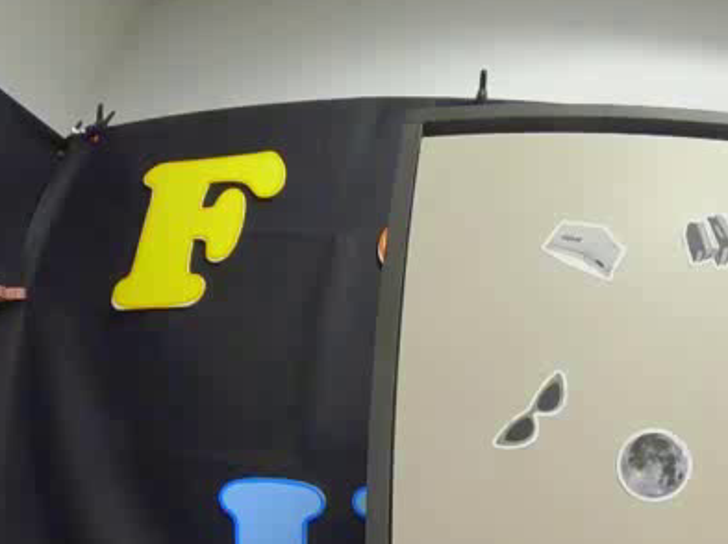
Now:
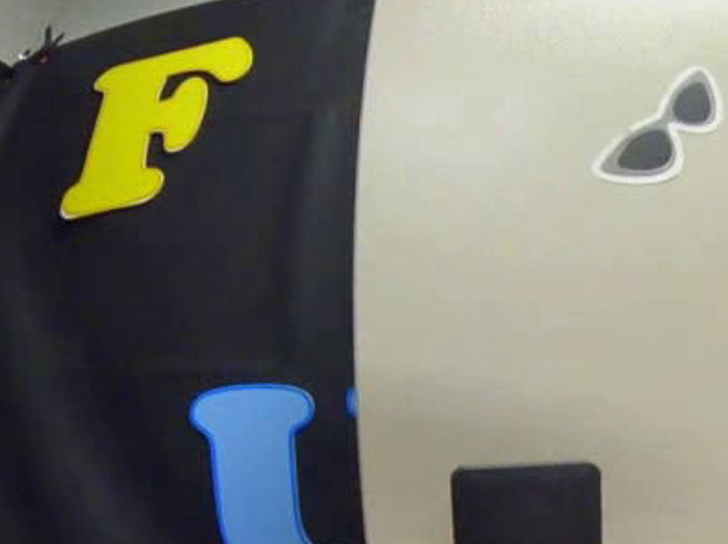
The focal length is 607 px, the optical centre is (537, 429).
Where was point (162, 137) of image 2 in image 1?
[204, 245]
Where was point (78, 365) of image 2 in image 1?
[122, 441]
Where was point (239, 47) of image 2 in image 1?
[274, 162]
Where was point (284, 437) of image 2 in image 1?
[298, 525]
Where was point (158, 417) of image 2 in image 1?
[190, 495]
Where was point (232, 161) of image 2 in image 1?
[265, 276]
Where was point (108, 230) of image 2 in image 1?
[154, 324]
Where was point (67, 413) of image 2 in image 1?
[109, 480]
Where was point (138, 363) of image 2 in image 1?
[175, 448]
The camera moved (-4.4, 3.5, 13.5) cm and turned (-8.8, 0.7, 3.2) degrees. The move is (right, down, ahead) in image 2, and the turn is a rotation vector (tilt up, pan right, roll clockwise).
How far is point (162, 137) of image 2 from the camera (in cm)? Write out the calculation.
Match in image 1: (204, 245)
Lens distortion: too large to triangulate
Depth ≈ 63.3 cm
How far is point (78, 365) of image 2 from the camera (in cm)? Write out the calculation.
Match in image 1: (122, 441)
Lens distortion: too large to triangulate
Depth ≈ 62.5 cm
